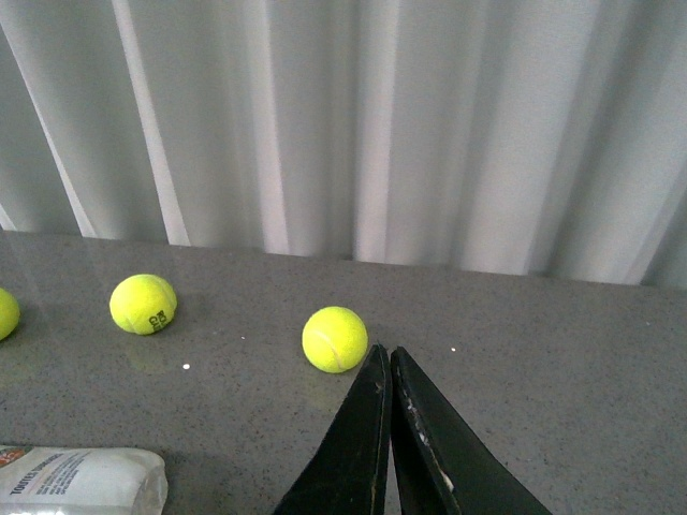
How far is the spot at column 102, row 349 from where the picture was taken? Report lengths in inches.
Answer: Somewhere near 18.8 in.
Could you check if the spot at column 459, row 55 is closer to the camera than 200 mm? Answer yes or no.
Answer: No
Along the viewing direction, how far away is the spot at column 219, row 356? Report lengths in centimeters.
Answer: Close to 46.9 cm.
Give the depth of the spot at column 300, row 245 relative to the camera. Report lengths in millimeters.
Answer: Around 645 mm.
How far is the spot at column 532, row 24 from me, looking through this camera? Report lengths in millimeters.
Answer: Somewhere near 447 mm.
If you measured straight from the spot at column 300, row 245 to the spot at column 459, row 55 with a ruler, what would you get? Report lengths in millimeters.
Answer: ~331 mm
